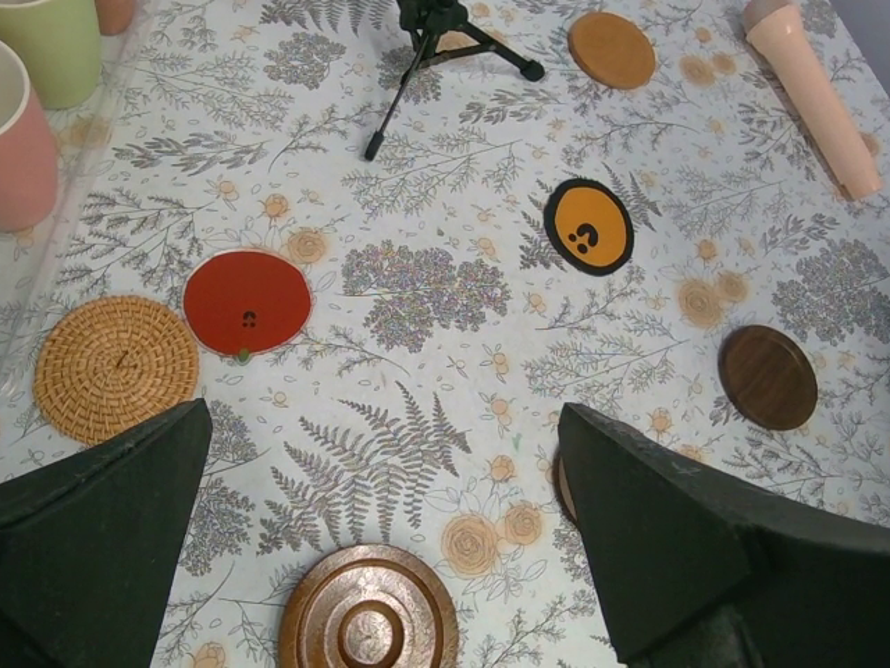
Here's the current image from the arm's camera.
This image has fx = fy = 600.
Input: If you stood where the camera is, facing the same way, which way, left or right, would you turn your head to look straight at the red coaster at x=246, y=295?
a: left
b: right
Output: a: left
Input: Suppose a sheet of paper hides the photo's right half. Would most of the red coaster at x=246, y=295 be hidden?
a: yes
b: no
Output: b: no
